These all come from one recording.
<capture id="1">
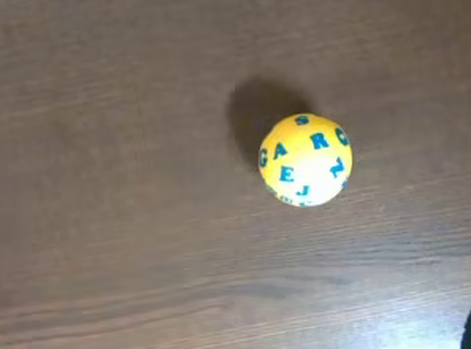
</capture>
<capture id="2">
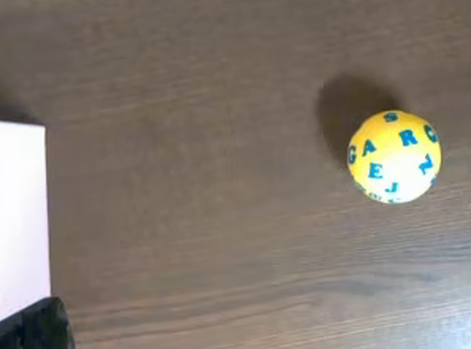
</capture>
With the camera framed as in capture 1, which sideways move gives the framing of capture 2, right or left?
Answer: Left.
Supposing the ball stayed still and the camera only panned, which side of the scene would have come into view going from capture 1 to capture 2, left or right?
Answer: Left.
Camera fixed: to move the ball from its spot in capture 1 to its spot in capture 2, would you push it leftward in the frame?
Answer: No.
